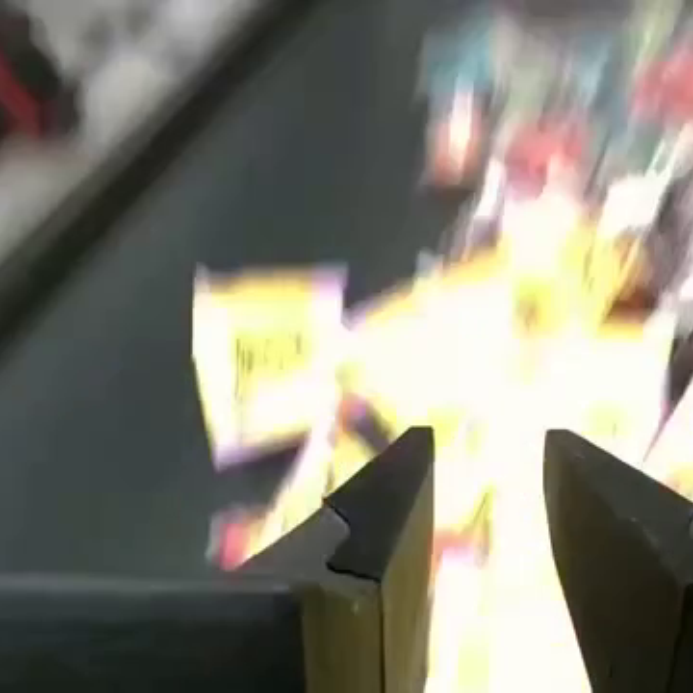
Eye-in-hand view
Question: Would the gripper still be short of the yellow packet at pixel (266, 314) after advancing 7.8 cm in the direction it points? True or false?
Answer: true

Question: The yellow packet at pixel (266, 314), left of the hand or right of it?
Answer: left

